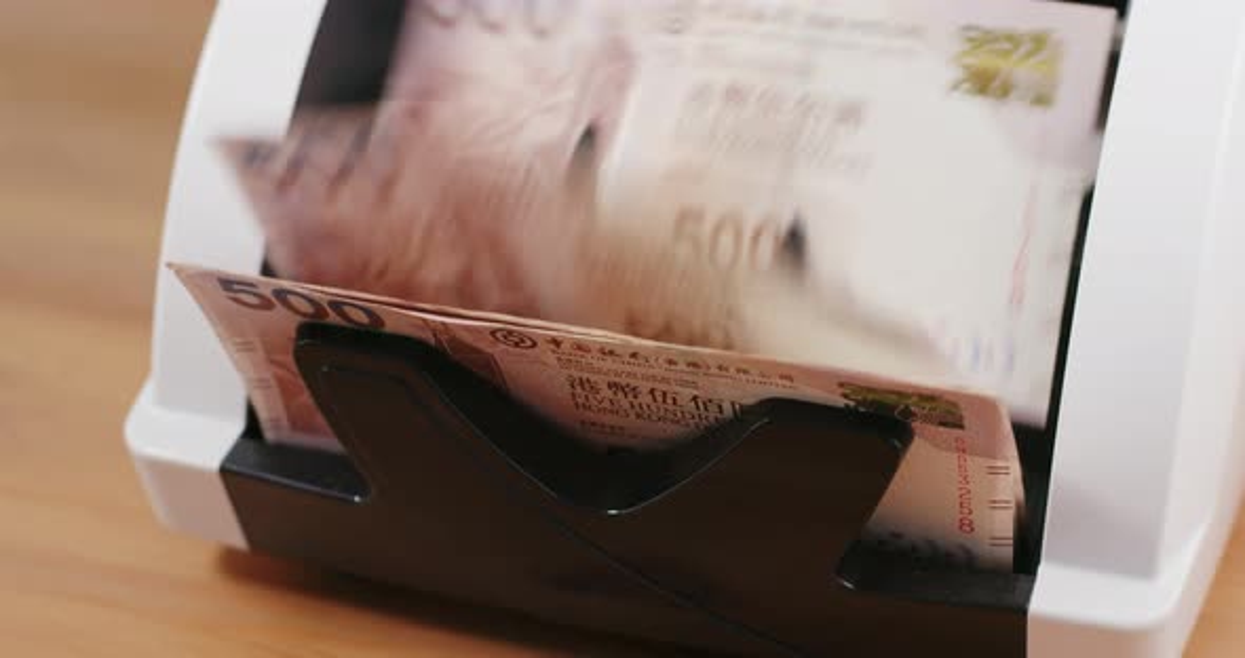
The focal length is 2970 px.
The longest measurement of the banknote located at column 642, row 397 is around 16 centimetres.
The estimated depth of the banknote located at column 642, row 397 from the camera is 54 centimetres.
